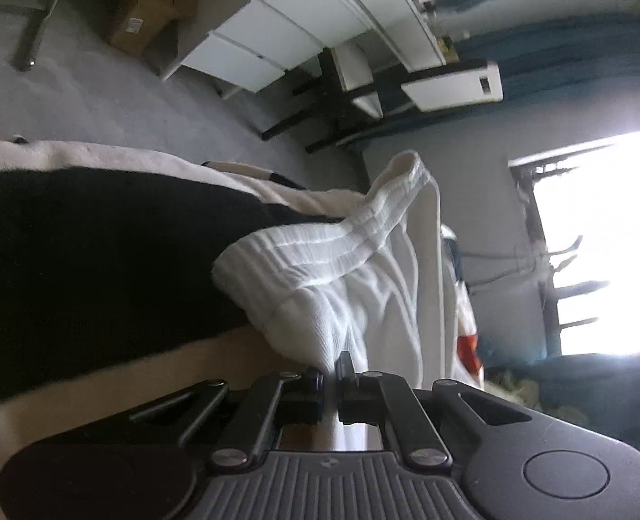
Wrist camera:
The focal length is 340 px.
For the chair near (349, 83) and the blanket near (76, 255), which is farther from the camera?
The chair
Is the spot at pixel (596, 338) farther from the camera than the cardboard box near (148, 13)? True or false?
True
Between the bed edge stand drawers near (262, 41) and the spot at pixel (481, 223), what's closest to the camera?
The bed edge stand drawers near (262, 41)
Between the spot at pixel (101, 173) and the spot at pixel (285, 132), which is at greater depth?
The spot at pixel (285, 132)
